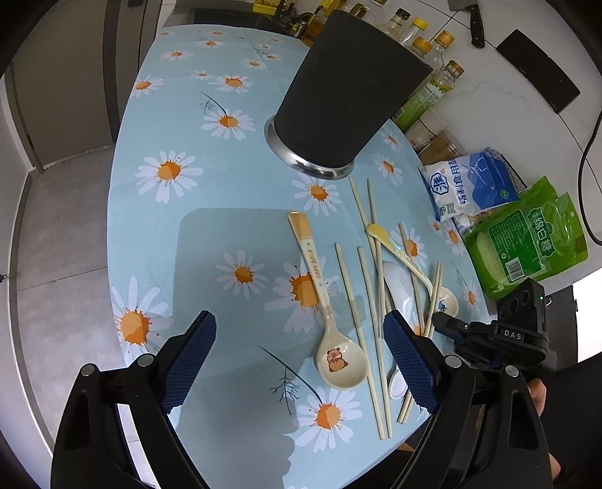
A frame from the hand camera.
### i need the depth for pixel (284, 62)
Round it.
36 centimetres

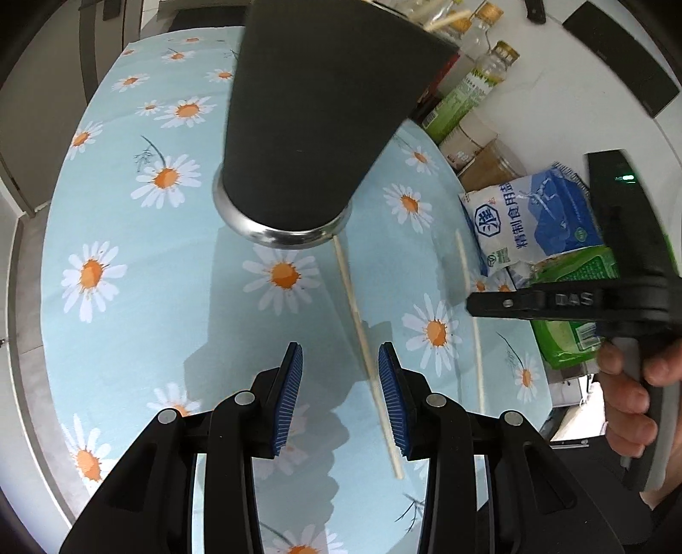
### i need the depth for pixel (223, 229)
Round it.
17 centimetres

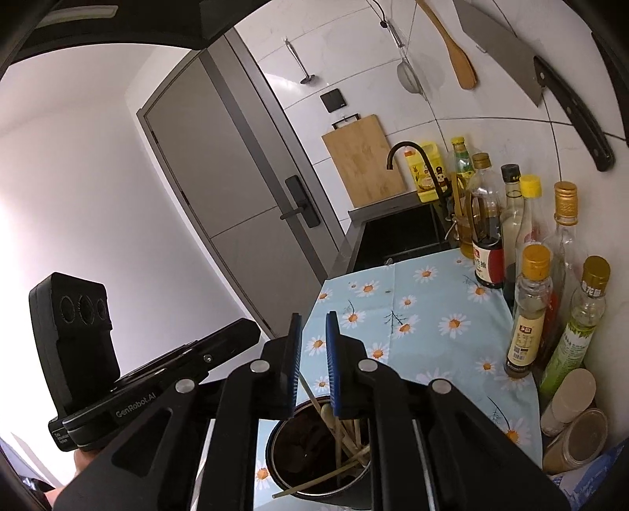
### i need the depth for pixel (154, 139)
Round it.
121 centimetres

